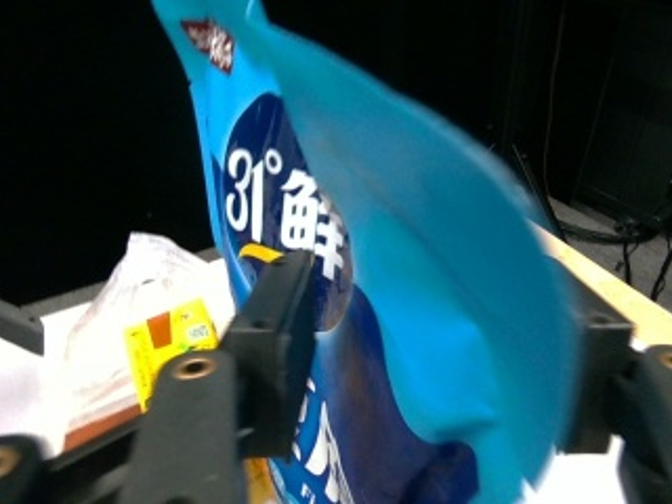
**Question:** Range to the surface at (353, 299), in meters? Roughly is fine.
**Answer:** The depth of the surface at (353, 299) is 0.09 meters.

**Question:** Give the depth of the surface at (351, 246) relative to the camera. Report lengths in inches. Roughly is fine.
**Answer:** The camera sees the surface at (351, 246) at a depth of 4 inches.

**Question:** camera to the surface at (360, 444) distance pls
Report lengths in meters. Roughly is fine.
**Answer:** Looking through the camera, the surface at (360, 444) is about 0.11 meters away.

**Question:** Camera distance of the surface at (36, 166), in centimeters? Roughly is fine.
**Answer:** The surface at (36, 166) sits 109 centimeters from the camera.

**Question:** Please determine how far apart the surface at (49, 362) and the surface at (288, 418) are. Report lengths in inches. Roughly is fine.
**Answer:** Going straight from the surface at (49, 362) to the surface at (288, 418) covers 14 inches.

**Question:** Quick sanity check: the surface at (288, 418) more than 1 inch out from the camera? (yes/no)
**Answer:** Yes

